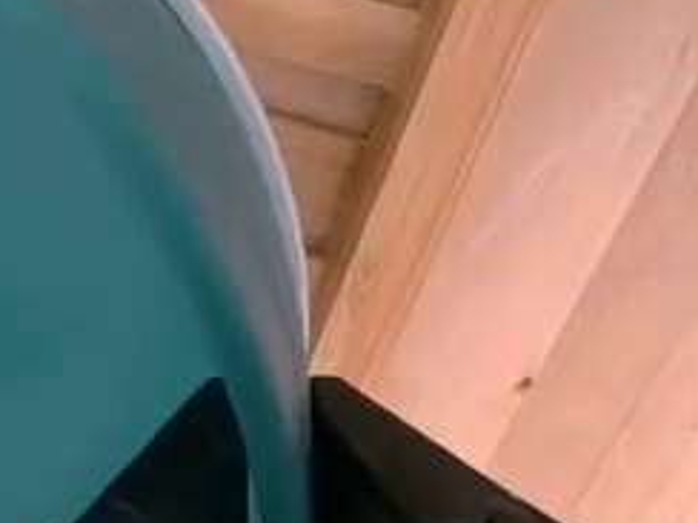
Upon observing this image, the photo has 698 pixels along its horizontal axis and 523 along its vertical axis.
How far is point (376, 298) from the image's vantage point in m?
0.186

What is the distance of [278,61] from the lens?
17.1cm

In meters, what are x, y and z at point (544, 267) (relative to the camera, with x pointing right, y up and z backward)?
(0.041, -0.001, -0.210)

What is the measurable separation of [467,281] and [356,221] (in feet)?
0.117

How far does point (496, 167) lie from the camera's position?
19.6 cm

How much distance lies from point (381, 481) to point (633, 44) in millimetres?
135

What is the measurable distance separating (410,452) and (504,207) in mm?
121

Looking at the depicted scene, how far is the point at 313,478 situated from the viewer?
0.096m

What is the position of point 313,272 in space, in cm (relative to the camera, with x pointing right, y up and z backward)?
(-0.8, -0.2, -19.4)

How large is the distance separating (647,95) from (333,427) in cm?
12.8

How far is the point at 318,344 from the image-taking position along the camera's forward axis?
0.192 m

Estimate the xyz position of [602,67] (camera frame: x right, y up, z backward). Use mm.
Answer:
(48, 38, -190)

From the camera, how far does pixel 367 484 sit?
0.269ft

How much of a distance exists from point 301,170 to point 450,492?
111 mm

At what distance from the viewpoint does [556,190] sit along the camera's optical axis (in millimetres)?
201

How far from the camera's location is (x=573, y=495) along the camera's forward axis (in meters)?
0.243

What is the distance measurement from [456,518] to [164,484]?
0.023 meters

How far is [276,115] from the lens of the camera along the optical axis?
0.573 feet
